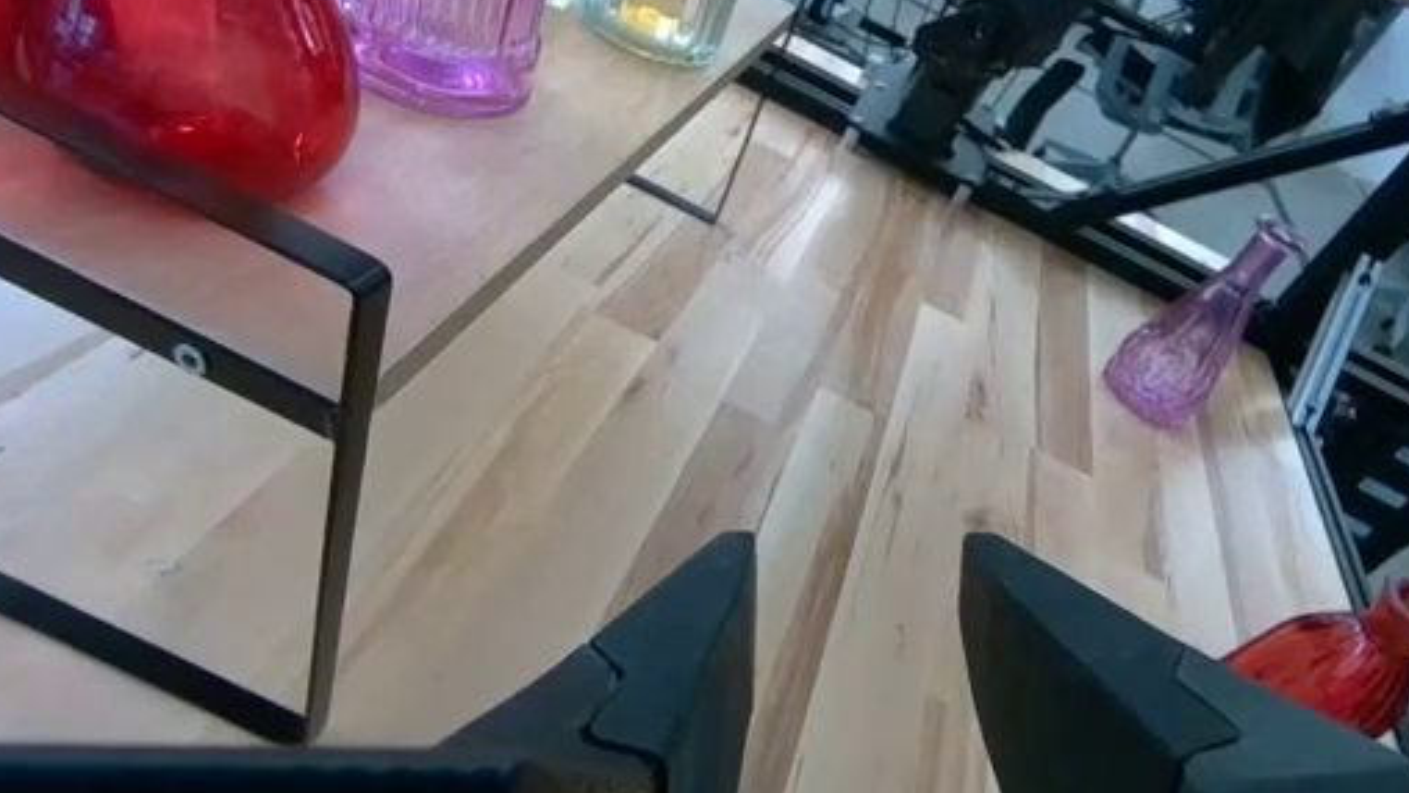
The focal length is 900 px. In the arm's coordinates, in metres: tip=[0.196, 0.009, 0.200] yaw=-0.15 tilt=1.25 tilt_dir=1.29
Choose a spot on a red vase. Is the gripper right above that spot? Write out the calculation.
Red vase: at (181, 26)
Going straight down, the gripper lands: below the image
Offset right in the image ≈ -0.142 m
Offset up in the image ≈ 0.129 m
Image right, in the arm's axes = (cos(yaw), sin(yaw)) = (cos(-0.15), sin(-0.15)) = (0.989, -0.149)
Image up, in the arm's axes = (-sin(yaw), cos(yaw)) = (0.149, 0.989)
Move = offset right × image right + offset up × image up = -0.142 × (0.989, -0.149) + 0.129 × (0.149, 0.989) = (-0.121, 0.149) m
Goal = tip + move = (0.196, 0.009) + (-0.121, 0.149) = (0.075, 0.158) m
Length of the move = √((-0.121)² + 0.149²) = 0.192 m
Lined up (within 0.02 m)? 0.192 ≥ 0.02, so no
